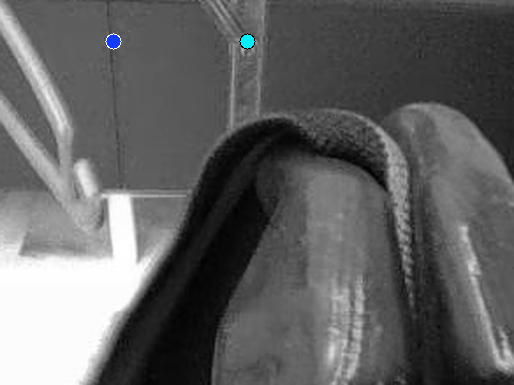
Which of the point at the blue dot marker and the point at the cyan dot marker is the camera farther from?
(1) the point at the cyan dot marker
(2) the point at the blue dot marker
2
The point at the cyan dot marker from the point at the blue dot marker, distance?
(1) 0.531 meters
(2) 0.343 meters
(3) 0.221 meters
1
